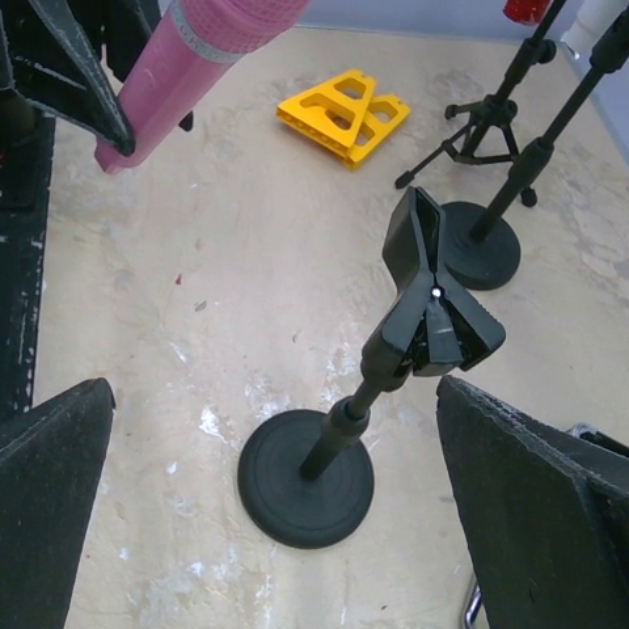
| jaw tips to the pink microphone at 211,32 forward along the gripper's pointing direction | 14 cm |
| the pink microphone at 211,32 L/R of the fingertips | left |
